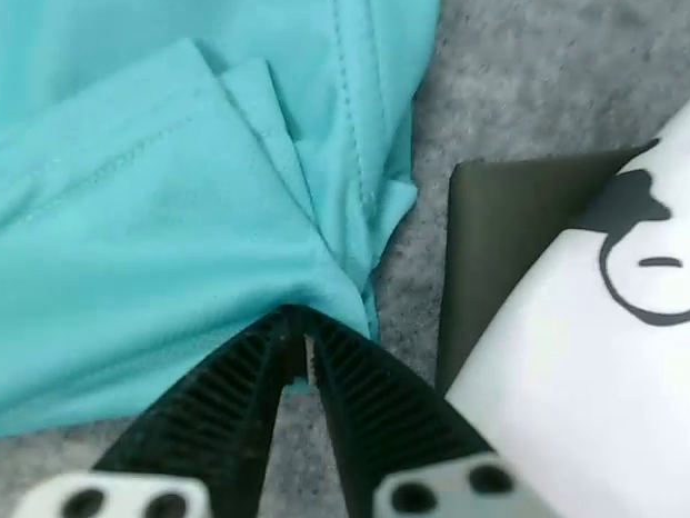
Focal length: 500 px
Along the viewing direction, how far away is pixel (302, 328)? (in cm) Around 12.2 cm.
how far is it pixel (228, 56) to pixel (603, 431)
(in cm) Around 12.6 cm.
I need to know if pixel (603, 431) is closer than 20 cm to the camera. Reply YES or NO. YES.
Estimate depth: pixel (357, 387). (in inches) Around 4.0 in.
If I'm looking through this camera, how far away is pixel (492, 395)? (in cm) Around 12.1 cm.
